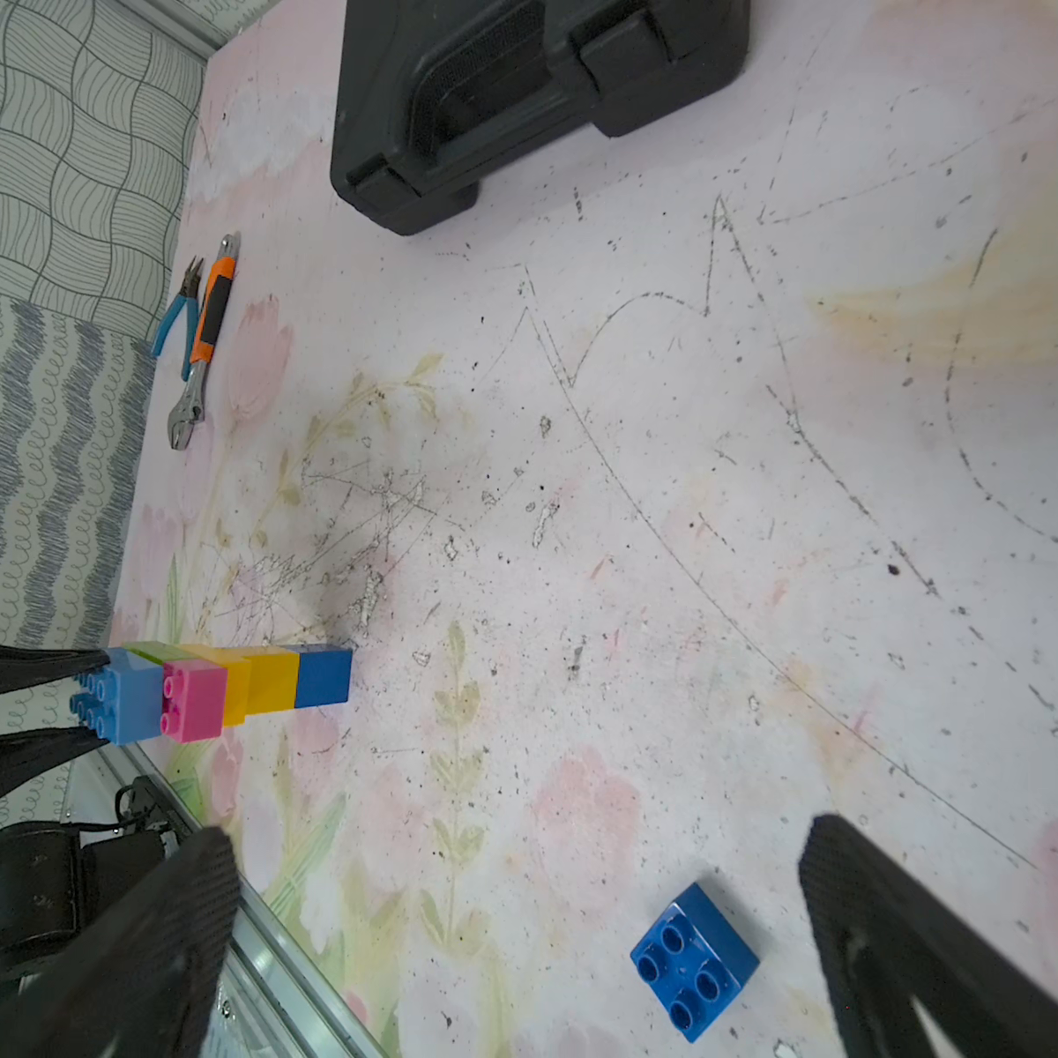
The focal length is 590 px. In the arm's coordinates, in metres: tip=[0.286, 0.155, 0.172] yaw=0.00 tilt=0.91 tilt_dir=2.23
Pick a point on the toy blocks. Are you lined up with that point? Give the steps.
Toy blocks: at (223, 687)
Spot straight below the gripper: (785, 744)
Error right in the picture ≈ -0.248 m
Error up in the picture ≈ 0.012 m
Picture right, in the arm's axes = (cos(yaw), sin(yaw)) = (cos(0.00), sin(0.00)) = (1.000, 0.000)
Picture up, in the arm's axes = (-sin(yaw), cos(yaw)) = (0.000, 1.000)
Move = error right × picture right + error up × picture up = -0.248 × (1.000, 0.000) + 0.012 × (0.000, 1.000) = (-0.248, 0.012) m
Target = tip + move = (0.286, 0.155) + (-0.248, 0.012) = (0.038, 0.167) m
Distance to move = √((-0.248)² + 0.012²) = 0.248 m
Lined up (within 0.02 m)? 0.248 ≥ 0.02, so no
